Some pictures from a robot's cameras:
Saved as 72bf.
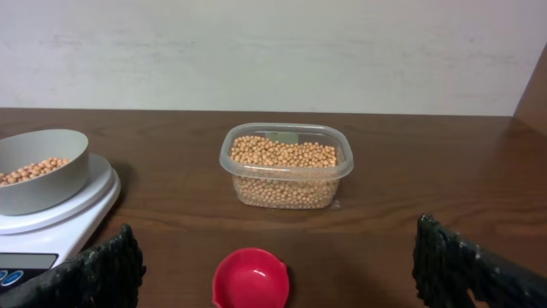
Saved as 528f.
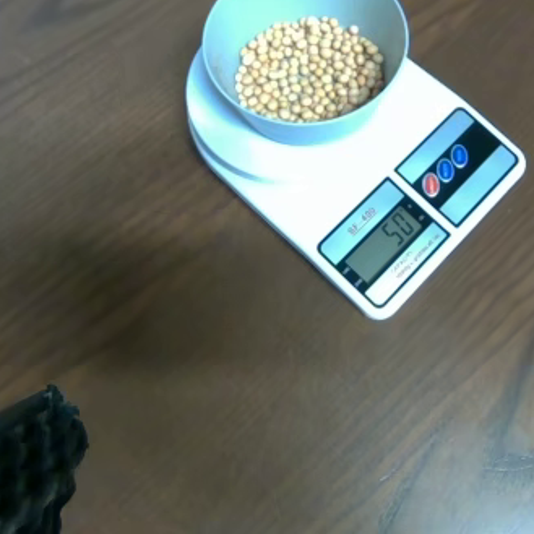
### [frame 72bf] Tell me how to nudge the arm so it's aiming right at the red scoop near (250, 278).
Left by 0.7 inches, then down by 5.5 inches

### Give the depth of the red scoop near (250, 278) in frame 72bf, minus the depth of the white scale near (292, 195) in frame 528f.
-3.3 inches

